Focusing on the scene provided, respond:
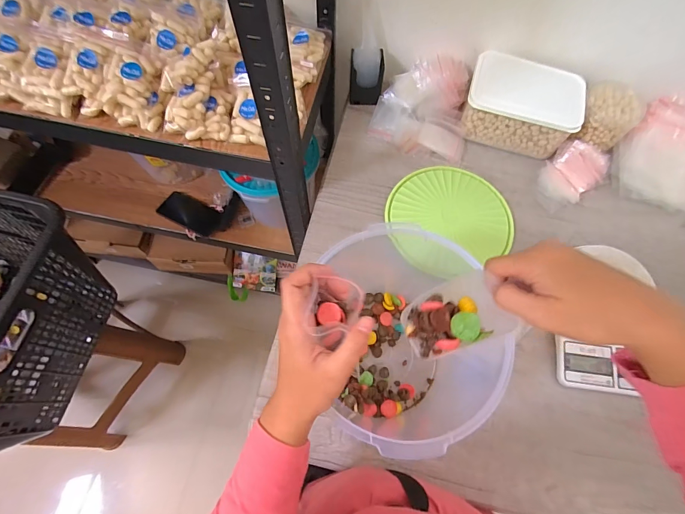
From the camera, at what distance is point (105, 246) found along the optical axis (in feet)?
3.791

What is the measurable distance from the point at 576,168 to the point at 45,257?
0.865m

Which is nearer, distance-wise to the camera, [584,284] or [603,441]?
[584,284]

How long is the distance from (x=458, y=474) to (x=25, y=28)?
89.3 centimetres

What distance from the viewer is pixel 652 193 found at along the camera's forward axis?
60.8cm

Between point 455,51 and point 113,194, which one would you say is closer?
point 455,51

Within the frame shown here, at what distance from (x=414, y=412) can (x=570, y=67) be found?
628mm

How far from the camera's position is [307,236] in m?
0.582

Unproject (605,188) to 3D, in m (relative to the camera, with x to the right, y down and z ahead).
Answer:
(0.463, -0.121, 0.614)

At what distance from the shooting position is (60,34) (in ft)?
1.742

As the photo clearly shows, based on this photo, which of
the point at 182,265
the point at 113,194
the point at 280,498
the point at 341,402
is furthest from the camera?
the point at 182,265

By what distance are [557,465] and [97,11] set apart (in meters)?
0.941

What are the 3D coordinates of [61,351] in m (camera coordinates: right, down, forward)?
(-0.521, 0.176, 0.645)

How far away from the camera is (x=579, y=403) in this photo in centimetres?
48.2

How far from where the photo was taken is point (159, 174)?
2.989 feet

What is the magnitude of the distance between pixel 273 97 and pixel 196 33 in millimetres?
279

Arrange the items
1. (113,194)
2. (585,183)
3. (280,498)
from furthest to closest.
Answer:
1. (113,194)
2. (585,183)
3. (280,498)

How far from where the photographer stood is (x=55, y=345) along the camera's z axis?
0.621m

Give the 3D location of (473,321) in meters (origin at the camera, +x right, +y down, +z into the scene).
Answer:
(0.101, 0.050, 0.266)

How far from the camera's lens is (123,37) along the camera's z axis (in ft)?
1.722

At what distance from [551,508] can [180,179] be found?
3.273 feet

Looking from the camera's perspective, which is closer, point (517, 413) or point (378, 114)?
point (517, 413)

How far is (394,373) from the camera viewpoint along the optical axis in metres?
0.489
